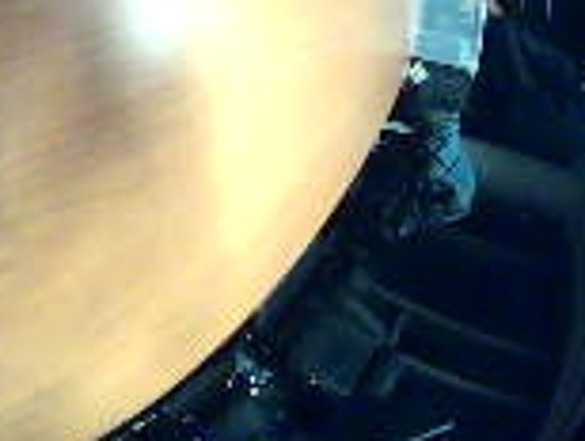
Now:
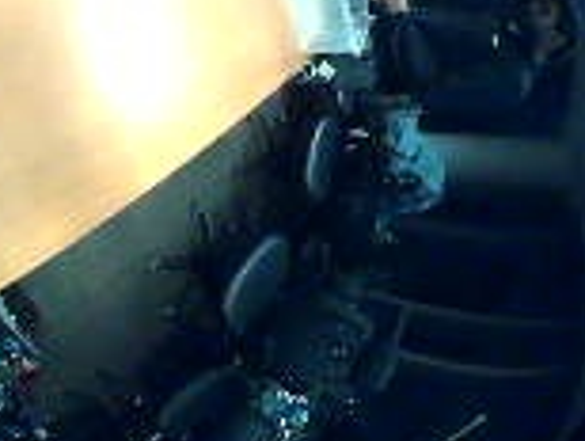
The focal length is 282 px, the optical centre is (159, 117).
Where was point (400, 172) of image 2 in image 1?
[436, 179]
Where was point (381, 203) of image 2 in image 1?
[412, 208]
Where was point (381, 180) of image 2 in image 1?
[416, 184]
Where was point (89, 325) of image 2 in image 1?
hidden
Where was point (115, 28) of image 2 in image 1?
[318, 22]
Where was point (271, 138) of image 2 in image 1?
hidden
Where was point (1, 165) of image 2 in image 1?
[98, 349]
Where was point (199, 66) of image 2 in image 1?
[365, 85]
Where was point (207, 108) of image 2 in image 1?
[356, 144]
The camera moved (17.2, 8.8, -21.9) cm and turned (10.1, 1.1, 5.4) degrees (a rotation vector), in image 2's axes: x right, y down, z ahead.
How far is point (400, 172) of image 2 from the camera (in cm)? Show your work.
Match in image 1: (436, 179)
Lens distortion: too large to triangulate
Depth ≈ 144.6 cm
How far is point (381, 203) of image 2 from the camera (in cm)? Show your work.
Match in image 1: (412, 208)
Lens distortion: too large to triangulate
Depth ≈ 141.5 cm
